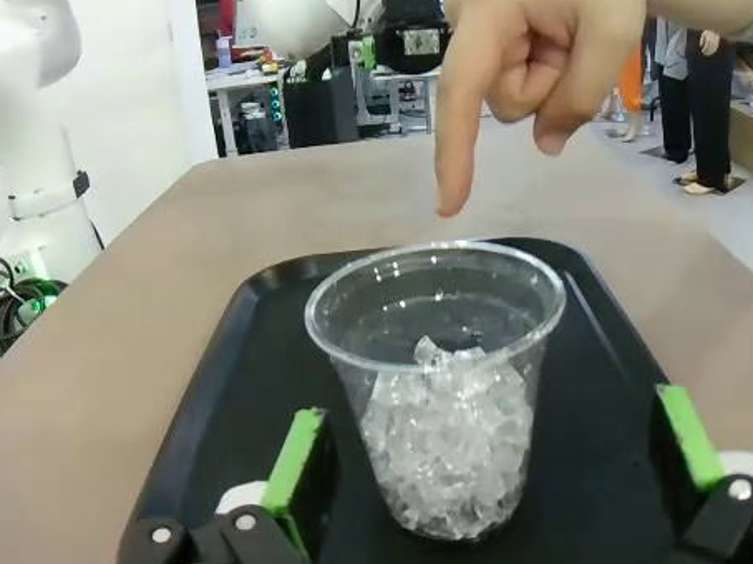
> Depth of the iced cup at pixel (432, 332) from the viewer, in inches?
approximately 9.6 inches
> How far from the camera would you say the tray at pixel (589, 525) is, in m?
approximately 0.228 metres
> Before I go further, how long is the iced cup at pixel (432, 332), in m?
approximately 0.113 metres
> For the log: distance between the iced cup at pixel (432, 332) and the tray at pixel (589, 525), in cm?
approximately 10.9 centimetres
